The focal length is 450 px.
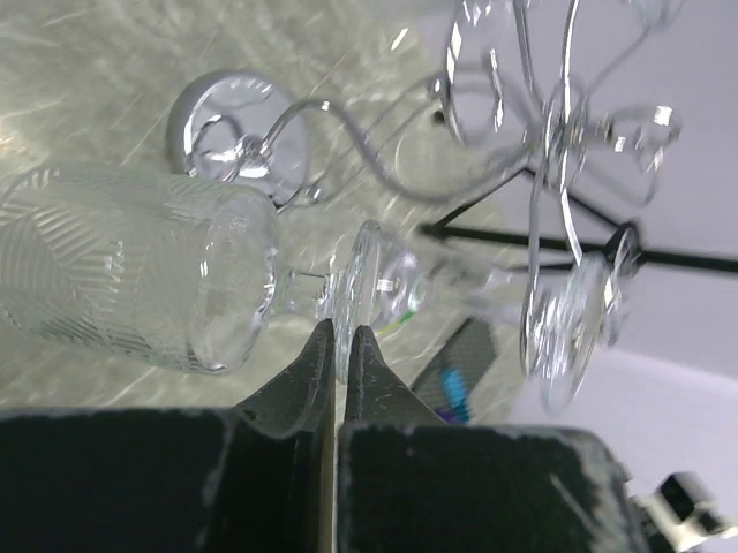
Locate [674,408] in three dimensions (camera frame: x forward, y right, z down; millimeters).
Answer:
(901, 618, 261)

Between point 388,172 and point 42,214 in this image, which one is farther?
point 388,172

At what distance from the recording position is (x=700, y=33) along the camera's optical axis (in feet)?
1.496

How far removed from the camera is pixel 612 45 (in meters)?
0.502

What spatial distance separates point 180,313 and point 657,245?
0.784 m

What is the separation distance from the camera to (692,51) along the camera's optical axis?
47.2 cm

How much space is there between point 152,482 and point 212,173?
417mm

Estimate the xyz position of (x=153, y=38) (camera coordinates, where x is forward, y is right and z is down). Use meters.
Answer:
(0.375, -0.180, -0.203)

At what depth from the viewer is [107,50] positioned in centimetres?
35.3

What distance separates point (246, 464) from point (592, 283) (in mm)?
182

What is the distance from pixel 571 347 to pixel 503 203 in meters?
0.662

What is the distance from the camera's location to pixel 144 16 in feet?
1.207

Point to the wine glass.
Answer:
[126, 277]

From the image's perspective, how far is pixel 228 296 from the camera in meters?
0.138

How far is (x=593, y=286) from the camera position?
19.1 cm

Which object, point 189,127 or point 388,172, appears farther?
point 388,172

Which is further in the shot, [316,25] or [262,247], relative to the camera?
[316,25]

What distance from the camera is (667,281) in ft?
2.507
